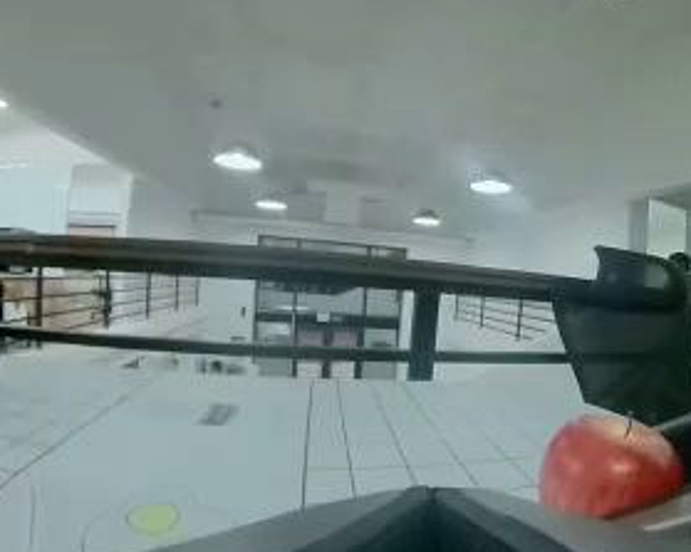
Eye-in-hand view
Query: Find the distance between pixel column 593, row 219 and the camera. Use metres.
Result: 4.08 meters
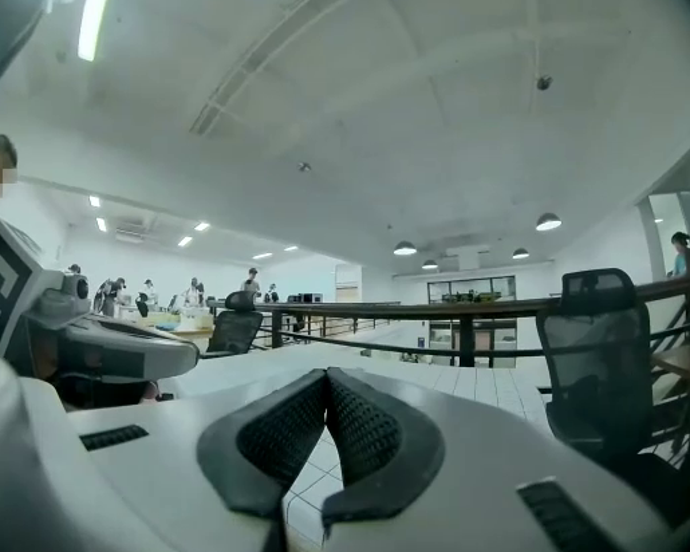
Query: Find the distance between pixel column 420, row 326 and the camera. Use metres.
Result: 6.82 meters
